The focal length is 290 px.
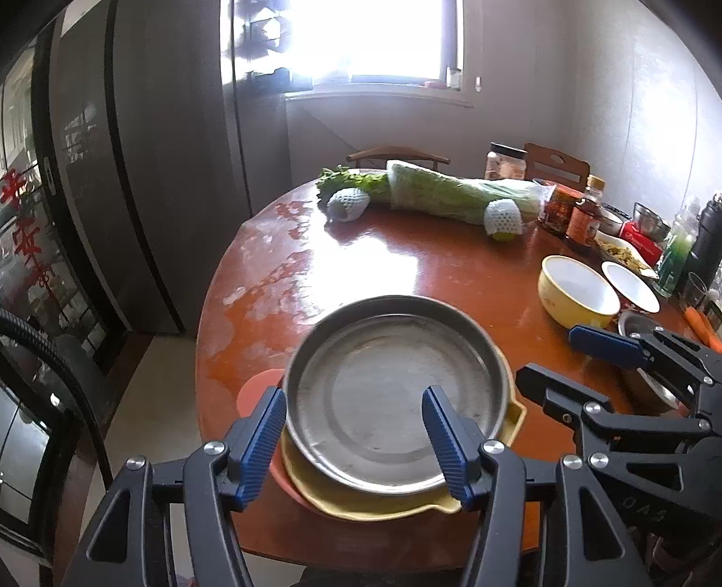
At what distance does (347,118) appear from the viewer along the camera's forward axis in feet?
3.948

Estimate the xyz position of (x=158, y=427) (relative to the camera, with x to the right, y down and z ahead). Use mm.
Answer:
(-818, 519, 836)

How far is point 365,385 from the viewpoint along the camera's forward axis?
6.99 inches

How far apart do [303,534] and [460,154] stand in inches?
61.31

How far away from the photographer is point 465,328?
0.186 meters

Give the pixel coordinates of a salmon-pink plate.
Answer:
(256,388)

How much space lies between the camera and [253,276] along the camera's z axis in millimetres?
328

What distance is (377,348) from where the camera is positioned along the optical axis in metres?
0.196

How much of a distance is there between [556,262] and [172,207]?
42.00 inches

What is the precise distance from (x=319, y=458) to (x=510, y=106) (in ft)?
5.401

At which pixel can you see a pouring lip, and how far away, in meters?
(516,417), 0.131 meters

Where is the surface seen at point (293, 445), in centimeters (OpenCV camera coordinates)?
(-3.8, 8.4, 14.0)

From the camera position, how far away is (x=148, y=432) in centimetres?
80.9

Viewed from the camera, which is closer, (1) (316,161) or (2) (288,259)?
(2) (288,259)

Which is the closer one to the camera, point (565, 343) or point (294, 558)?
point (294, 558)

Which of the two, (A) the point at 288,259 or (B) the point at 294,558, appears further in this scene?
(A) the point at 288,259

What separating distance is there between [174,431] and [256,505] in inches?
40.97

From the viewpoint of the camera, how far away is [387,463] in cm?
13.8

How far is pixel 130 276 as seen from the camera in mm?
992
